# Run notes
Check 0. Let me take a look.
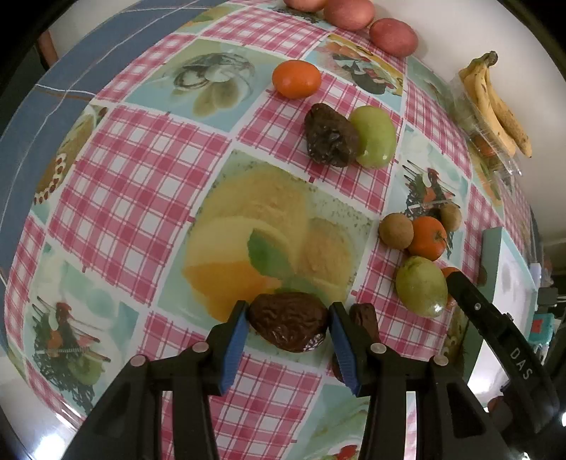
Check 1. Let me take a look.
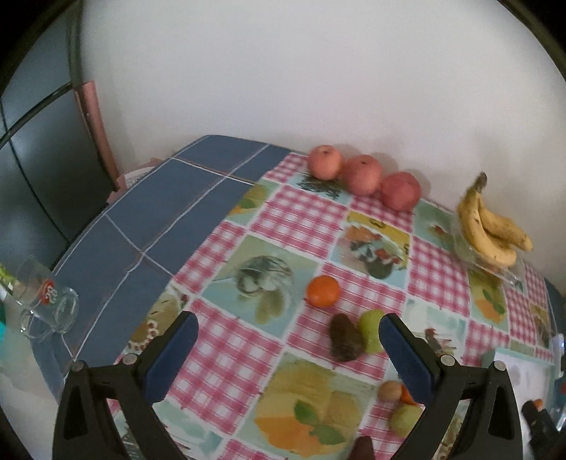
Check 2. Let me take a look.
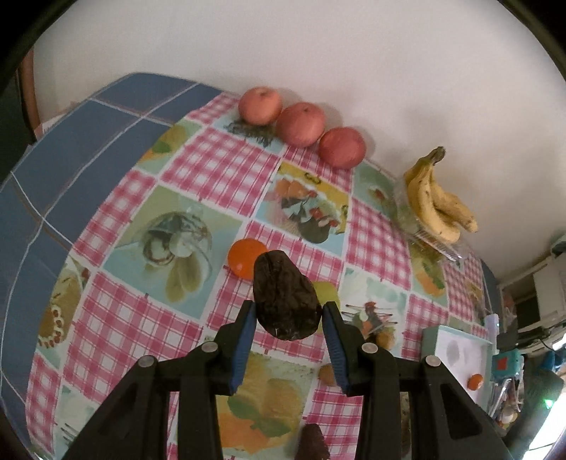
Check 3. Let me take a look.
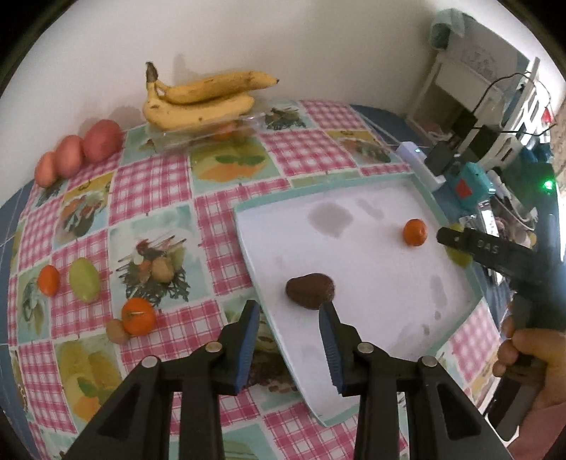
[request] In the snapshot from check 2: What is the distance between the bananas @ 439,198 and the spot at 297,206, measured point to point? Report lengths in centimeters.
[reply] Around 24.6 centimeters.
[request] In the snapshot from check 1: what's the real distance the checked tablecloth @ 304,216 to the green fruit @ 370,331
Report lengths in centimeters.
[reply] Around 20.0 centimeters.
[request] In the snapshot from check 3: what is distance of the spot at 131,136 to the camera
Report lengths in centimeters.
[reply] Around 29.3 centimeters.
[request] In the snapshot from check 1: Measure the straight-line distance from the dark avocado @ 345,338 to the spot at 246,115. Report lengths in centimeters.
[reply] Around 52.3 centimeters.
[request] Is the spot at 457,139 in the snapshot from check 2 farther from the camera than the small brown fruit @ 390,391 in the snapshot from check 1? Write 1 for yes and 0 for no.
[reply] 1
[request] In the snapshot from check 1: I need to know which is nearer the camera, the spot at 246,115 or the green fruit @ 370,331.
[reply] The green fruit @ 370,331.
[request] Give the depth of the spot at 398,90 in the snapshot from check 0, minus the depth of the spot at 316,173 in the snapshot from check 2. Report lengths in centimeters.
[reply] -13.2 centimeters.
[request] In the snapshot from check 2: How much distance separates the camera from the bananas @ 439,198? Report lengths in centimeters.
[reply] Around 29.3 centimeters.
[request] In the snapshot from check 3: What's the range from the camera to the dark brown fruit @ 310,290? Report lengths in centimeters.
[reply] Around 19.0 centimeters.
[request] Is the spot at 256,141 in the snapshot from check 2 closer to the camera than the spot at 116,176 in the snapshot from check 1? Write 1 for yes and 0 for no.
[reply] 1
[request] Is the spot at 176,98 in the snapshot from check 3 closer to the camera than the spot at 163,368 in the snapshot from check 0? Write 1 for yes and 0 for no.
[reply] 0
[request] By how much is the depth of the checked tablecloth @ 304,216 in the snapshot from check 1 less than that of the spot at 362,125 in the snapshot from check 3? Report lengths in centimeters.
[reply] 6.5 centimeters.
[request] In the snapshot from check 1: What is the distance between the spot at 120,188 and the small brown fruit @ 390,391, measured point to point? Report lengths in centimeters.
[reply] Around 93.9 centimeters.
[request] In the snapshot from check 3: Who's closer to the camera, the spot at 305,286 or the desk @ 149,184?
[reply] The spot at 305,286.
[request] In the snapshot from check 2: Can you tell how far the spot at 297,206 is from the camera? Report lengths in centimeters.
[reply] Around 26.7 centimeters.
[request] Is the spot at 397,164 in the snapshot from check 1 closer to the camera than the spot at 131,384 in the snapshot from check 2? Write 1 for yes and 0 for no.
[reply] 0
